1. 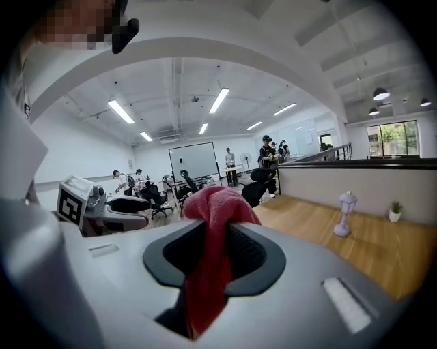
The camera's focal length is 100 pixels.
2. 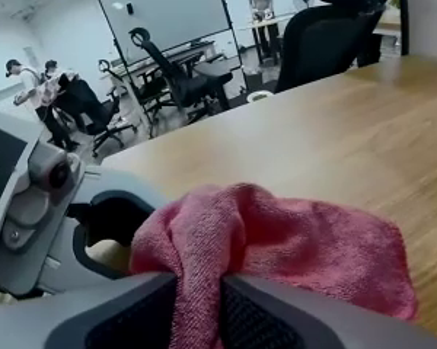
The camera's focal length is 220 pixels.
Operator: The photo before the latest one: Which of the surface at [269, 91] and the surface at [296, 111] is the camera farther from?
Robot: The surface at [296, 111]
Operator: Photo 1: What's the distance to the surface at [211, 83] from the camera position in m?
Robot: 2.59 m
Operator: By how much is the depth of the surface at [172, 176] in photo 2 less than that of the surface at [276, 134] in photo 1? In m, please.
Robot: 4.76 m
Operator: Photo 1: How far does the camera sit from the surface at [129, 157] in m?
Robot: 4.36 m
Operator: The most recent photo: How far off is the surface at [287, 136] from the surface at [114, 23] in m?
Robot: 2.40 m
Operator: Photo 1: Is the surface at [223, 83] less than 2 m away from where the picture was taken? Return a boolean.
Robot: False
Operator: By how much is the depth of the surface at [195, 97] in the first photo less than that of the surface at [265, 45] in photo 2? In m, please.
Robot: 1.55 m
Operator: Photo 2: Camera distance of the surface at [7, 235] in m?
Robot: 0.10 m
